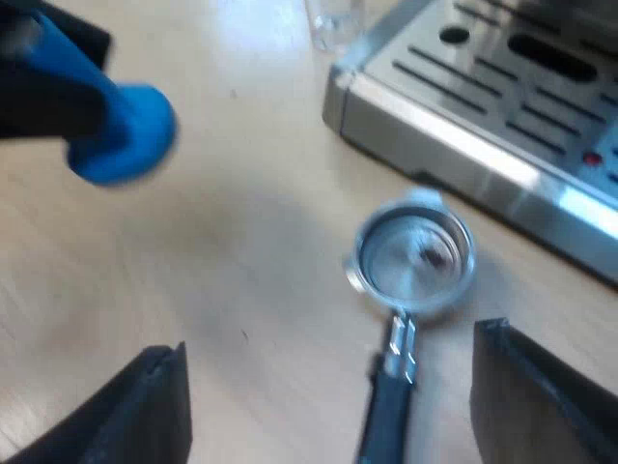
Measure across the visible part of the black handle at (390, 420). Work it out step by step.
True span ≈ 1.8 cm
Edge pixels: (367, 416), (406, 424)
Apparent span = √((406 - 367)² + (424 - 416)²) = 40 px
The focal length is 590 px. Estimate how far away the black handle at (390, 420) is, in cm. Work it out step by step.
Distance from the camera = focal length × true span / apparent span = 590 × 1.8 / 40 = 26.6 cm
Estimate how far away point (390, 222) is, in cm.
30.2
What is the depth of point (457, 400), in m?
0.313
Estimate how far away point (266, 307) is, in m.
0.349
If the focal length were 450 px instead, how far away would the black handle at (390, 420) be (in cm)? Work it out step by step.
Distance from the camera = focal length × true span / apparent span = 450 × 1.8 / 40 = 20.2 cm
